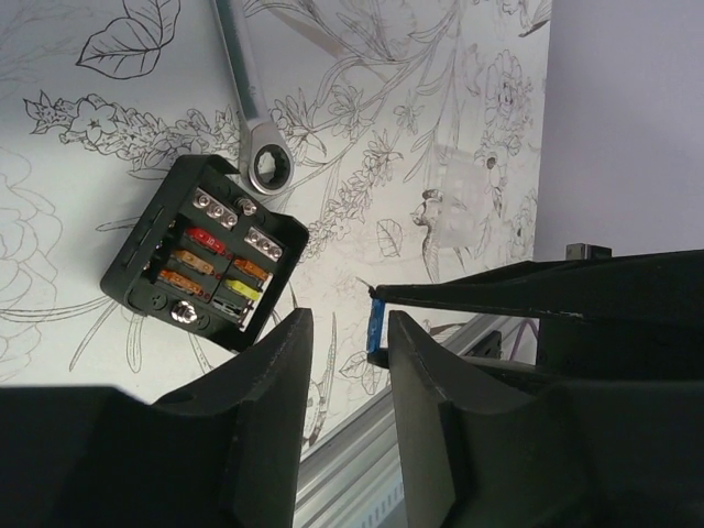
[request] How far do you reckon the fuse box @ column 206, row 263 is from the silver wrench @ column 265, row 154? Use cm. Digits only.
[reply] 9.2
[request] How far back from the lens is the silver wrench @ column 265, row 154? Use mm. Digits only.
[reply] 279
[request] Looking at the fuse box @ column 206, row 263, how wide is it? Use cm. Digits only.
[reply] 8.9
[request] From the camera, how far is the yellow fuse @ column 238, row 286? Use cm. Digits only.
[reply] 24.4
